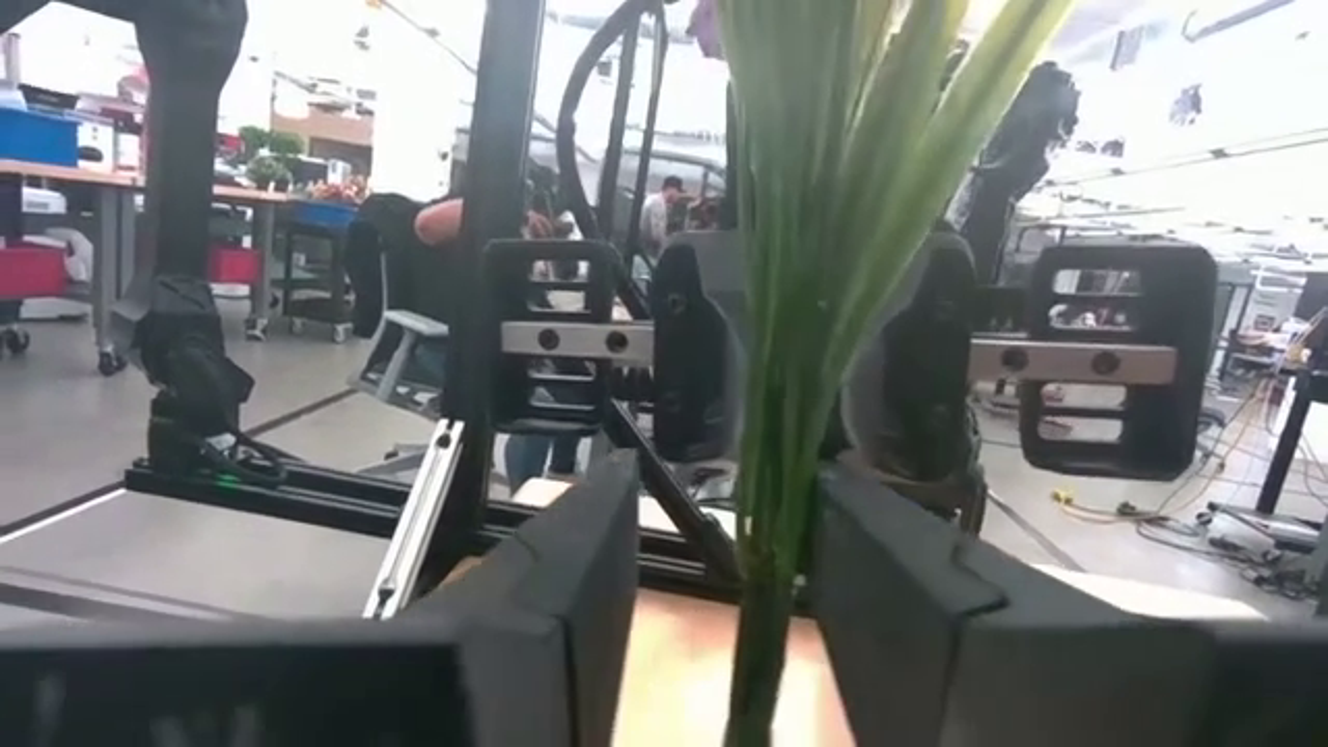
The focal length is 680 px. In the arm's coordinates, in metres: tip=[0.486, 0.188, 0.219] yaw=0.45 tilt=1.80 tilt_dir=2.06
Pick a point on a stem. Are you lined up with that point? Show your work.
Stem: at (768, 590)
Spot straight below the gripper: (727, 484)
Error right in the picture ≈ 0.009 m
Error up in the picture ≈ -0.004 m
Picture right, in the arm's axes = (cos(yaw), sin(yaw)) = (cos(0.45), sin(0.45)) = (0.900, 0.435)
Picture up, in the arm's axes = (-sin(yaw), cos(yaw)) = (-0.435, 0.900)
Move = error right * picture right + error up * picture up = 0.009 * (0.900, 0.435) + (-0.004) * (-0.435, 0.900) = (0.010, 0.000) m
Goal = tip + move = (0.486, 0.188) + (0.010, 0.000) = (0.496, 0.188) m
Length of the move = sqrt(0.010^2 + 0.000^2) = 0.010 m
Lined up (within 0.02 m)? 0.010 < 0.02, so yes
